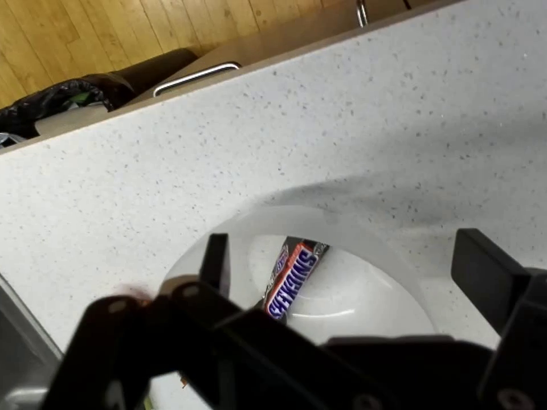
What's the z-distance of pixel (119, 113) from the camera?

328 mm from the camera.

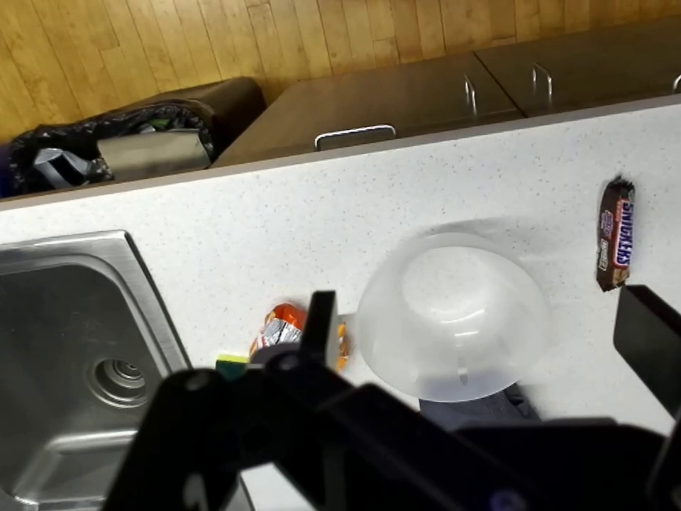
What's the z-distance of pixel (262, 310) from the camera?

651 mm from the camera.

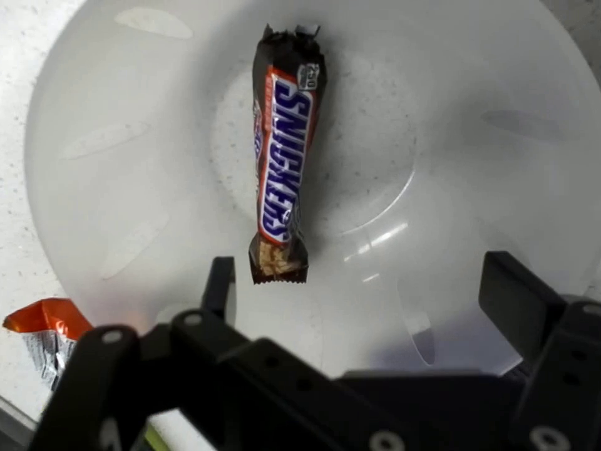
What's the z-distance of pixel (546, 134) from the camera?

160 mm from the camera.

